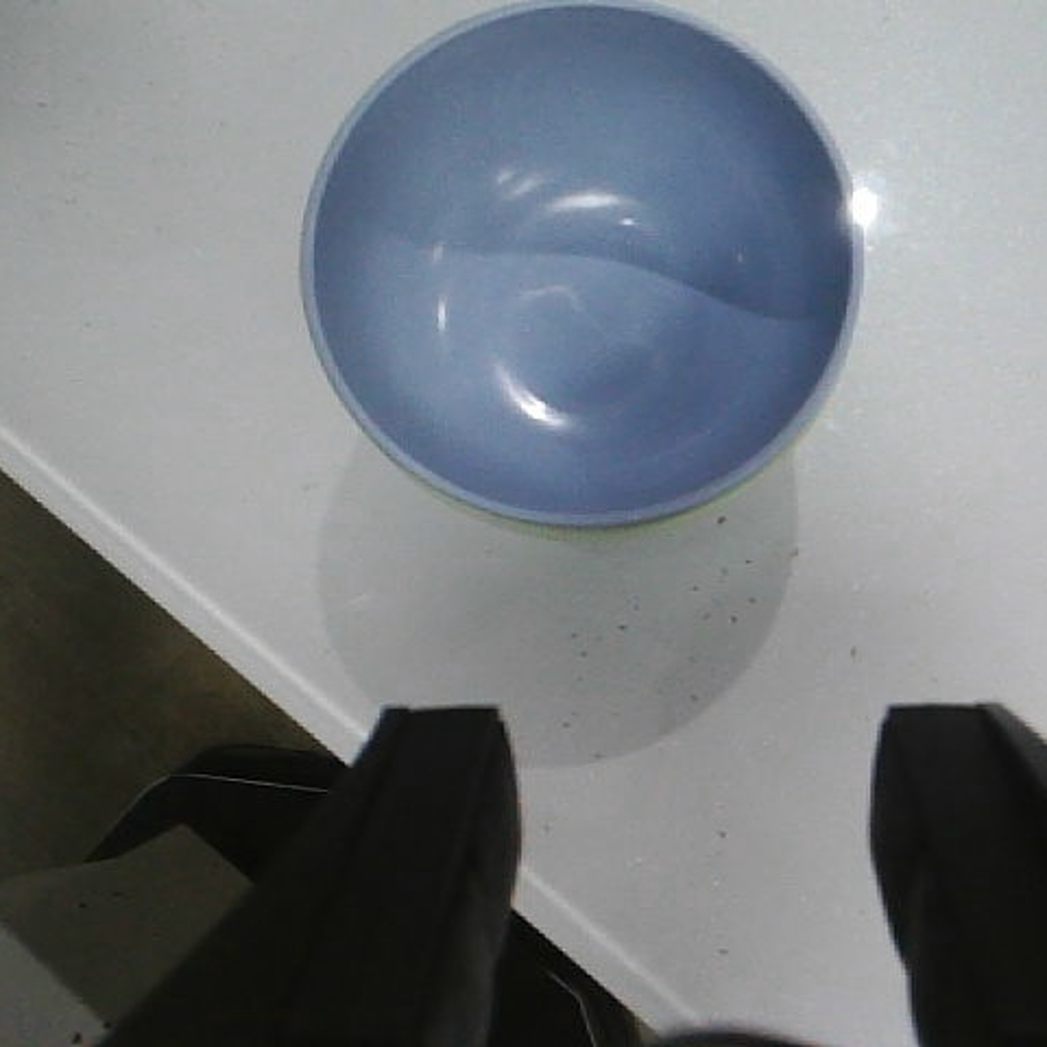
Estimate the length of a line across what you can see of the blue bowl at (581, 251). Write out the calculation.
Actual size ≈ 13.5 cm
Edge pixels: (304, 265), (858, 265)
Apparent size = 858 - 304 = 554 px
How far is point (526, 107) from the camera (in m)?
0.296
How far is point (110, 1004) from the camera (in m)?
0.655
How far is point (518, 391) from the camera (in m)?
0.313
